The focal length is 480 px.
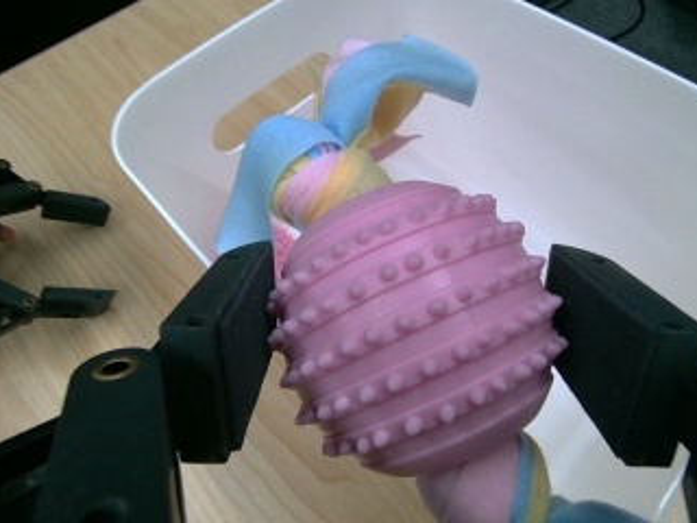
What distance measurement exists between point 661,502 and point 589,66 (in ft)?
0.59

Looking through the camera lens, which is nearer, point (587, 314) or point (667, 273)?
point (587, 314)

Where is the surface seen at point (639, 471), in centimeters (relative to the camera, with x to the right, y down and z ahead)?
(12.4, 8.9, 19.4)

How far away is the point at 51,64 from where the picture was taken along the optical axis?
448 mm

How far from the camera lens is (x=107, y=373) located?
69 mm

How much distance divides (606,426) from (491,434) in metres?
0.02

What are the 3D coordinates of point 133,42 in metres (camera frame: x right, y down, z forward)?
(-0.201, -0.206, 0.453)

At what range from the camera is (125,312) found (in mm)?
322

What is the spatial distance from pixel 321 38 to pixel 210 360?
22.7 centimetres

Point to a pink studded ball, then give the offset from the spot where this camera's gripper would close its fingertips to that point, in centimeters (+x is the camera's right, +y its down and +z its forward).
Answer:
[414,327], offset (-0.4, 0.4, -3.9)

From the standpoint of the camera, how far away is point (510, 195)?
0.30 meters

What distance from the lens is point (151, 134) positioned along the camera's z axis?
8.33 inches

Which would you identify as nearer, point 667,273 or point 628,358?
point 628,358

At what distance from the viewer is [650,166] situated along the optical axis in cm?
21.3

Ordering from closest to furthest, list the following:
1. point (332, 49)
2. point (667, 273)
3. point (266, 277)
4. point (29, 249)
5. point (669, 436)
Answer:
point (669, 436)
point (266, 277)
point (667, 273)
point (332, 49)
point (29, 249)

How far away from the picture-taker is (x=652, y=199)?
221 millimetres

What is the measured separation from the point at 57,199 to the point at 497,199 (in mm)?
293

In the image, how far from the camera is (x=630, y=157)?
218mm
